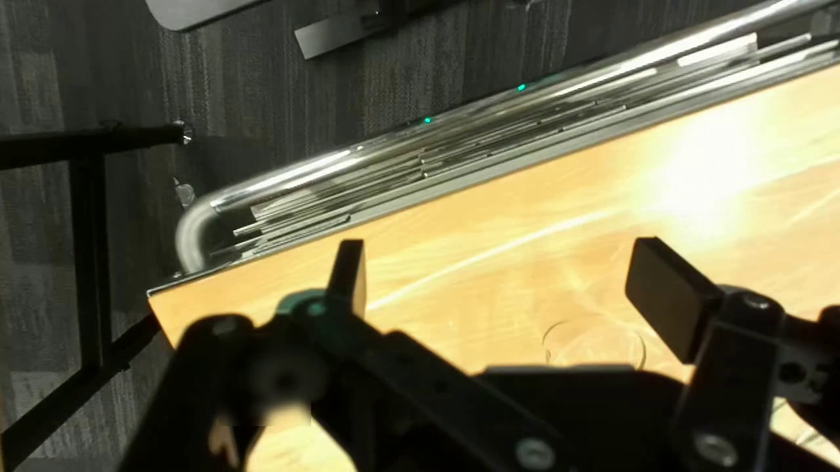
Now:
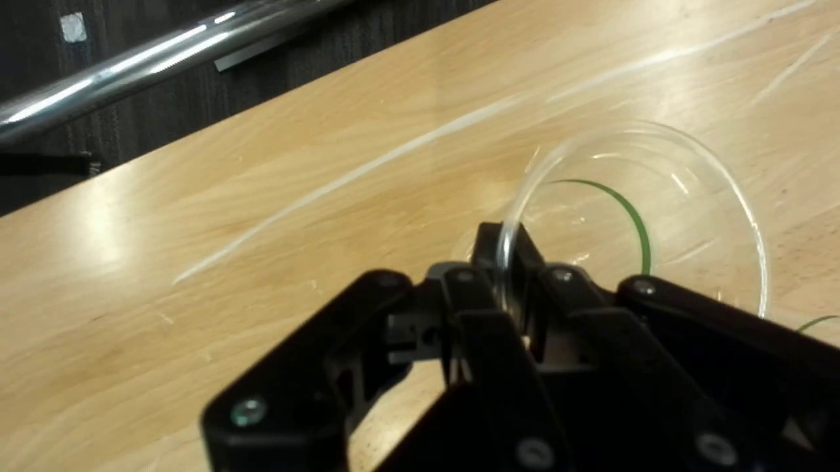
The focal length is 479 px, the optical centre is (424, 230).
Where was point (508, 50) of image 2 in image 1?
[614, 175]
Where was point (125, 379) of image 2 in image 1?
hidden
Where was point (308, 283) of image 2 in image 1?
[449, 322]
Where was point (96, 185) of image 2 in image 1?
[315, 247]
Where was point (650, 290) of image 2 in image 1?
on the gripper
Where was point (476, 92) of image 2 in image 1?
[587, 202]
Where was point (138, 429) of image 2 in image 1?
hidden
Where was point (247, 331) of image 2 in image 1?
hidden
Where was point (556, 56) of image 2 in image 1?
[648, 181]
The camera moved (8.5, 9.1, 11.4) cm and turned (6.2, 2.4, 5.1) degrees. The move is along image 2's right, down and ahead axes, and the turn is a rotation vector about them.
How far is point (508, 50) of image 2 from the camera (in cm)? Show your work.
In image 1: (614, 175)
Lens distortion: small
Corrected for the turn = (614, 175) rotated by (-6.2, -2.4, -5.1) degrees = (587, 212)
Disparity in y = 212 - 50 = 162 px
Pixels from centre = 212 - 230 = -18 px
Depth = (focal length * move down - pixels from centre * move ahead) / disparity = (479 * 9.1 - (-18) * 11.4) / 162 = (4358.9 - (-205.2)) / 162 = 4564.1 / 162 = 28.2 cm
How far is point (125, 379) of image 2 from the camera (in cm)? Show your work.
In image 1: hidden, so can't triangulate
Depth ~ 29.4 cm
